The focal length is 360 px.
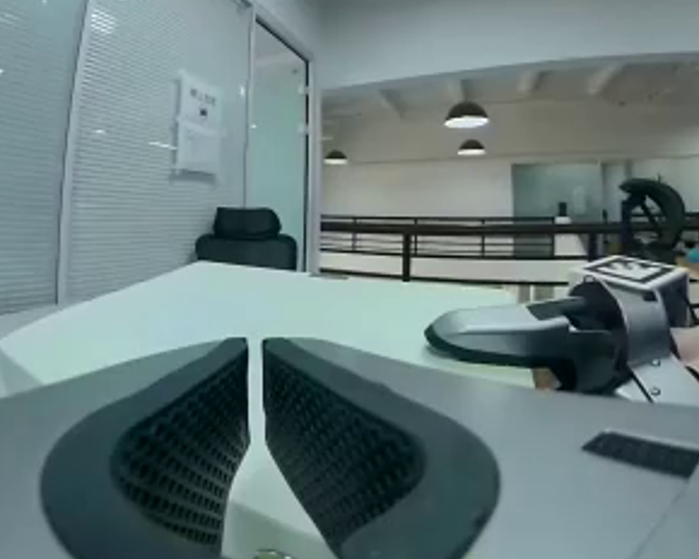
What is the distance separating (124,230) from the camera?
1143 mm

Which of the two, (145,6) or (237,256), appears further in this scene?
(237,256)

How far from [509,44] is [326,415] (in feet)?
9.204

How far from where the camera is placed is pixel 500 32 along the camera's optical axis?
2.136 meters

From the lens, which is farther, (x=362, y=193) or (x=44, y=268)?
(x=362, y=193)

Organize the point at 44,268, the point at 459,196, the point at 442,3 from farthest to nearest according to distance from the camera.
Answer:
the point at 459,196 → the point at 442,3 → the point at 44,268

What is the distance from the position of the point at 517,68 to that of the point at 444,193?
3211mm

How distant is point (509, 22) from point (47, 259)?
2934mm

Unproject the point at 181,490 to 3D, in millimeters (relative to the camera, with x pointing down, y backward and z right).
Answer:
(55, -84, -38)

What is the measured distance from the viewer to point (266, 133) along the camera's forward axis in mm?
2003

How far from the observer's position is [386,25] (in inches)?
92.09

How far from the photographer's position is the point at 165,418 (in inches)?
2.97

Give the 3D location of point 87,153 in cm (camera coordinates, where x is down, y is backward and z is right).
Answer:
(-37.6, -92.6, -84.0)

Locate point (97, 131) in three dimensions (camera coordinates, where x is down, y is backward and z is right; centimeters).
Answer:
(-46.1, -94.1, -82.8)

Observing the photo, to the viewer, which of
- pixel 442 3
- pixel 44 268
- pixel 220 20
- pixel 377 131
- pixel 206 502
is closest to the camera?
pixel 206 502

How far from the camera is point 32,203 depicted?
78.6 cm

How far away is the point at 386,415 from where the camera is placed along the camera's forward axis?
81mm

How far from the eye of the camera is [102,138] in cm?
96.8

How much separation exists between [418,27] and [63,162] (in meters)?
2.511

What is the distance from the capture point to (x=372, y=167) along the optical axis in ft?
16.394

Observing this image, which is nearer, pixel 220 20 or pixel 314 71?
pixel 220 20

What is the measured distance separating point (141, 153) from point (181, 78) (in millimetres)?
421

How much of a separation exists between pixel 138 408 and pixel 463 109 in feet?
14.736
